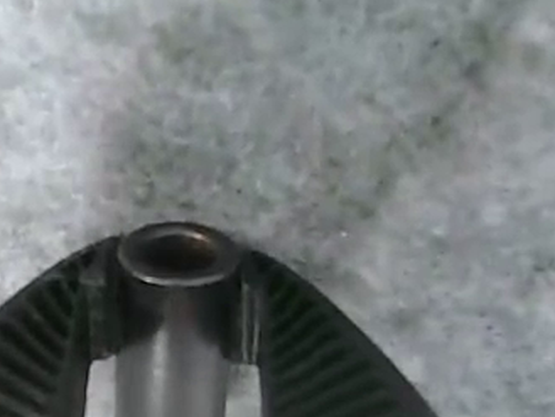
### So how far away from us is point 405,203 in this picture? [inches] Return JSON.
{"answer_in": 4.9}

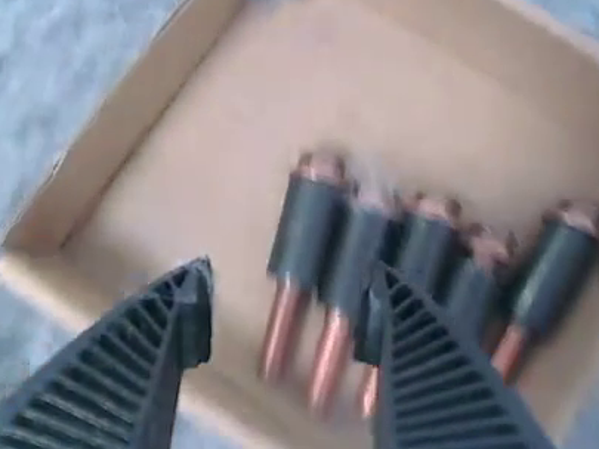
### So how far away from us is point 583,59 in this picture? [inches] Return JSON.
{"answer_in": 9.3}

